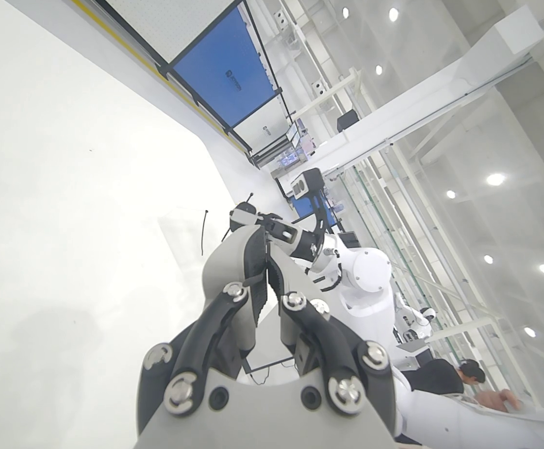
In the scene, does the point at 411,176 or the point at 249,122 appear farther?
the point at 411,176

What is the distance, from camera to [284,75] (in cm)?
448.5

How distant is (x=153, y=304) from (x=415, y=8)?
4029 millimetres

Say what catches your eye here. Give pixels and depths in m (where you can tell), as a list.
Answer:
- person [467,380]
- dark strip [203,231]: 0.466 m

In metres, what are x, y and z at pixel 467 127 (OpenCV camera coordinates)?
(2.453, -1.225, 2.919)

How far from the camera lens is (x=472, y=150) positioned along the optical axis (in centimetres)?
298.0

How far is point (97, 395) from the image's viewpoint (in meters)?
0.178

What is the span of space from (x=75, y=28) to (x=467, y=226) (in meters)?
5.010

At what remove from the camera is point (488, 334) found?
3807 millimetres

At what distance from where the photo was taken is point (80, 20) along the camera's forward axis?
1360 mm

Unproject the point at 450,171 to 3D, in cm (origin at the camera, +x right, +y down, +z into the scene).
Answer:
(269.3, -80.2, 351.1)

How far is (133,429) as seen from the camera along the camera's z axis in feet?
0.613

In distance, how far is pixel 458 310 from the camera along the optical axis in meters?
4.356

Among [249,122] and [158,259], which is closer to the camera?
[158,259]

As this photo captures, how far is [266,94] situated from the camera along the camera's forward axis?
2884mm

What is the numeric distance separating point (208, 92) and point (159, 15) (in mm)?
829

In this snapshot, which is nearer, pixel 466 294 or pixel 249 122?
pixel 249 122

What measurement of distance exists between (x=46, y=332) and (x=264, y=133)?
3.760m
